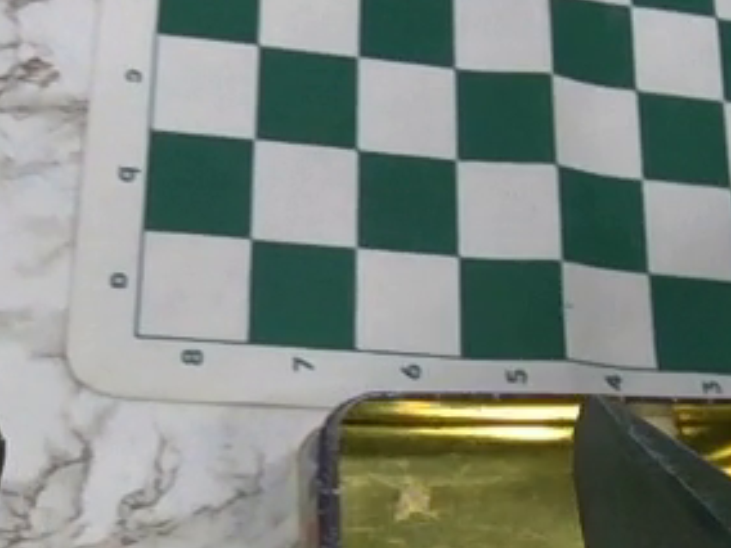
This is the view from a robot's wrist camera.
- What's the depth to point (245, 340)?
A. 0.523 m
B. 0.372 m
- B. 0.372 m
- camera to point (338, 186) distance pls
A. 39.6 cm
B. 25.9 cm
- A. 39.6 cm
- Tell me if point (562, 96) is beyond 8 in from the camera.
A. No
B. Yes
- B. Yes
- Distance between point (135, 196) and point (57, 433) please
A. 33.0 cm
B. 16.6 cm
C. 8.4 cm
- C. 8.4 cm
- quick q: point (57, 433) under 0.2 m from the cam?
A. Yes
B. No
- B. No
